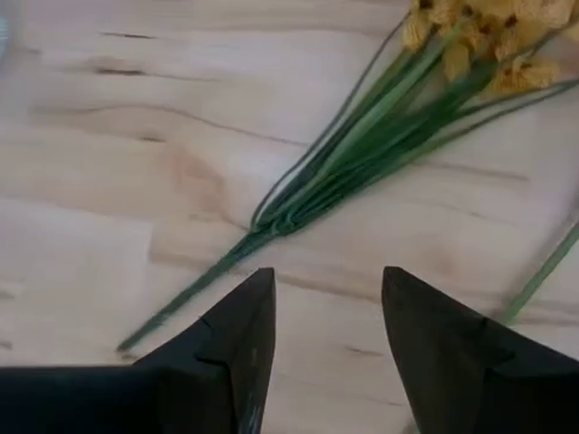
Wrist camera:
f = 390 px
- In which lateral direction, left or right, does the green stem at column 256, row 240 sit relative to the gripper?
A. left
B. right
- A
- Along the approach axis only, how far from the fingertips to the green stem at column 256, row 240?
A. 9 centimeters
B. 37 centimeters
C. 14 centimeters
D. 23 centimeters
- A
